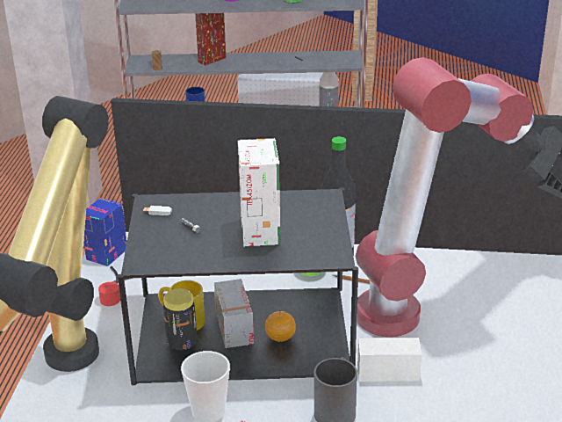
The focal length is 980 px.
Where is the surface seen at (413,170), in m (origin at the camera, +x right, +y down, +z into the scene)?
(0.246, -0.074, 1.825)

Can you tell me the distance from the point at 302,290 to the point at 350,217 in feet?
0.626

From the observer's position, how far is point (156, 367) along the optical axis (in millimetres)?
1903

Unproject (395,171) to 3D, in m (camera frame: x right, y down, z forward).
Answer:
(0.216, -0.074, 1.851)

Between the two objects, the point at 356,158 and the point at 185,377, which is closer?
the point at 185,377

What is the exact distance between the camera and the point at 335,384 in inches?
71.06

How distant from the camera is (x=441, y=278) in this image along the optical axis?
2152 mm

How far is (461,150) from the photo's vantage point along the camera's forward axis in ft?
7.861

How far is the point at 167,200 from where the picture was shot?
196.0 centimetres

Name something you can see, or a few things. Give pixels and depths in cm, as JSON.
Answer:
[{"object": "jar", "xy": [180, 319], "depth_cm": 189.9}, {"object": "mug", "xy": [332, 396], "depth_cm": 172.3}]

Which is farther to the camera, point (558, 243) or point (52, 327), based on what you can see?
point (558, 243)

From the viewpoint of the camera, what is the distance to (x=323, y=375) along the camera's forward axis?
1.786m

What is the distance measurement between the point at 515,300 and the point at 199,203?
0.702m

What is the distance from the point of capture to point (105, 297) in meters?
2.071

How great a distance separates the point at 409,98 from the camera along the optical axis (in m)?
1.770

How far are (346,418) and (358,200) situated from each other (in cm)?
85.2

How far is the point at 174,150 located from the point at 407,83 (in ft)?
2.877

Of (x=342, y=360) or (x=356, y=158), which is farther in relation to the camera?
(x=356, y=158)
